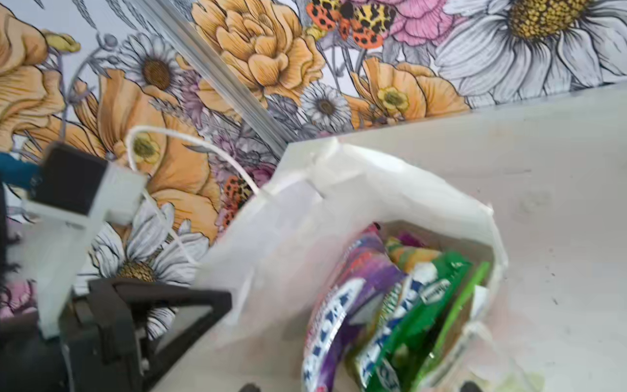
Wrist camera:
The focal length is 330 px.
### closest to cam between the spot at pixel (x=533, y=270) and the spot at pixel (x=395, y=118)?
That would be the spot at pixel (x=533, y=270).

### What's the spatial distance between the spot at pixel (x=240, y=240) and the spot at pixel (x=533, y=270)?
About 33.7 cm, straight-line.

### how far is it the spot at pixel (x=18, y=53) to the spot at pixel (x=31, y=156)
Approximately 14.4 cm.

